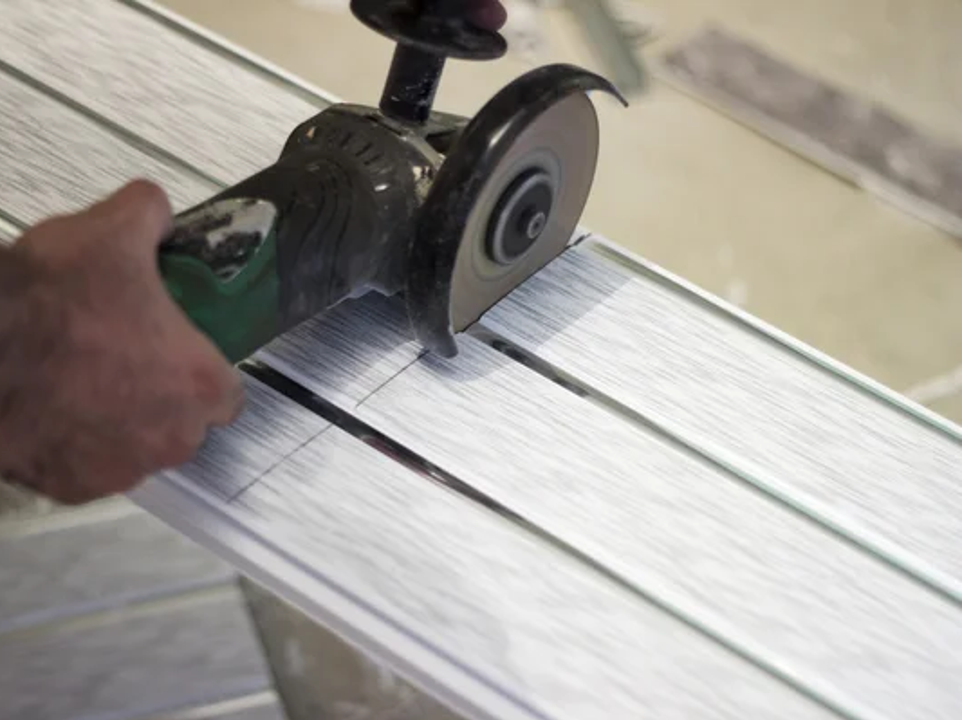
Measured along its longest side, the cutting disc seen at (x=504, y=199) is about 131 mm.
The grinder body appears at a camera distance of 589 mm.
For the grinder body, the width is 60 mm.
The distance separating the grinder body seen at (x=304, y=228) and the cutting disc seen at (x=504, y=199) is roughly 88 mm.
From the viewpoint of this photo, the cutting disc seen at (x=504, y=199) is 621 mm away.
